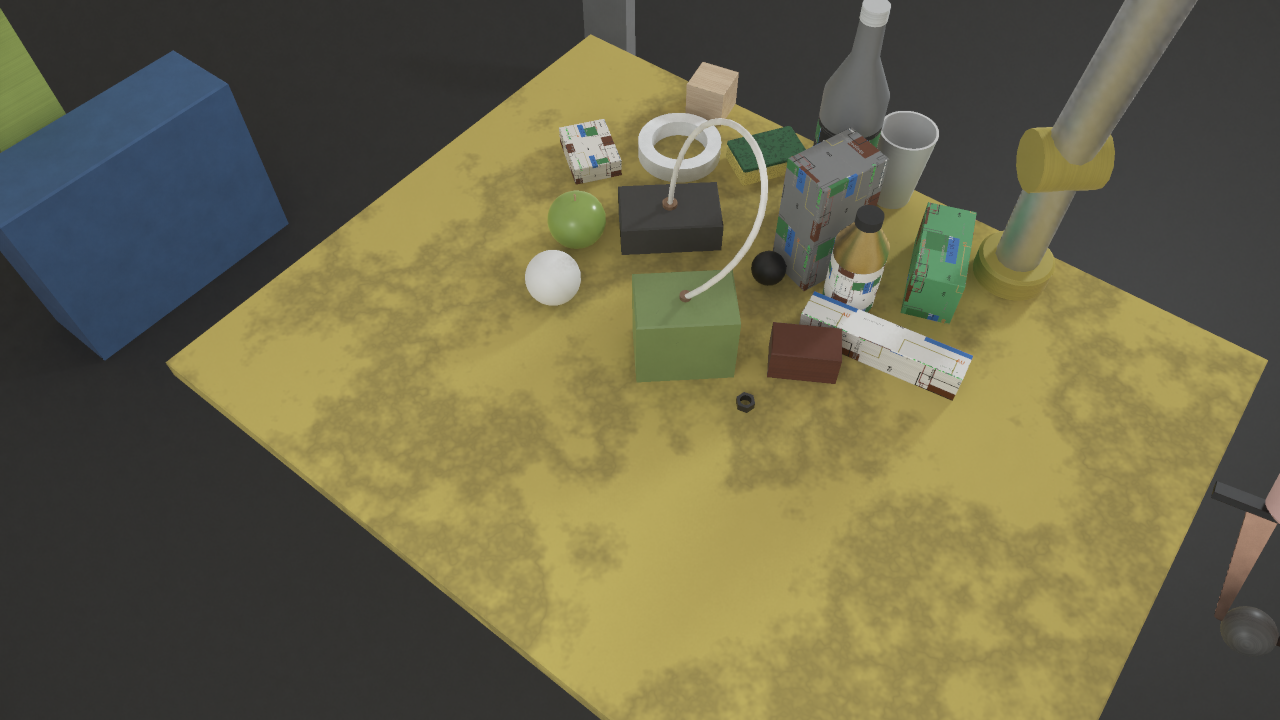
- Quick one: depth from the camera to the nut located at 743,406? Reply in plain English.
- About 41.8 inches.
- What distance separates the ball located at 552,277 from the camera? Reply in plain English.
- Its depth is about 43.7 inches.
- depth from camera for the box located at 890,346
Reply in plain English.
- It's about 42.1 inches away.
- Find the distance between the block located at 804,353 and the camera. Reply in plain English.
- It's 41.7 inches away.
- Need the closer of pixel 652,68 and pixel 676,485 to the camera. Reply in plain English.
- Pixel 676,485 is the nearer one.
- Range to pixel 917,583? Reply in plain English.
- Approximately 37.5 inches.
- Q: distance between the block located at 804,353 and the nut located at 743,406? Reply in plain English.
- Best guess: 3.5 inches.
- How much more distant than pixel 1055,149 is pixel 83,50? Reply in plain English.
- Looks like 67.8 inches.
